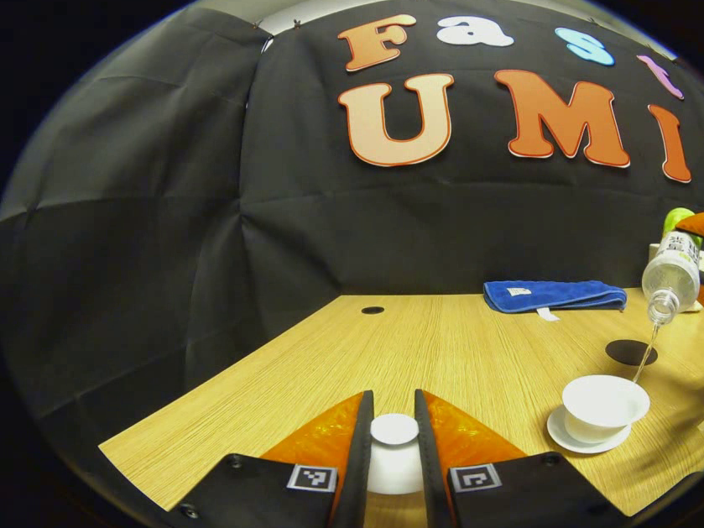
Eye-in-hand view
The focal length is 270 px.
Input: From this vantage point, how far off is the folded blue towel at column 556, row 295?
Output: The depth is 19.3 inches.
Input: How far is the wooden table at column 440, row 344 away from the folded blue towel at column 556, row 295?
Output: ~13.5 inches
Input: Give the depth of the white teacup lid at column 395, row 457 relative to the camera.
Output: Depth: 3.2 inches.
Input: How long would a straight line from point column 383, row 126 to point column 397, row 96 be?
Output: Around 4.4 inches.
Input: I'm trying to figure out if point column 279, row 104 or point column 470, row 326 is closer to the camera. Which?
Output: Looks like point column 470, row 326.
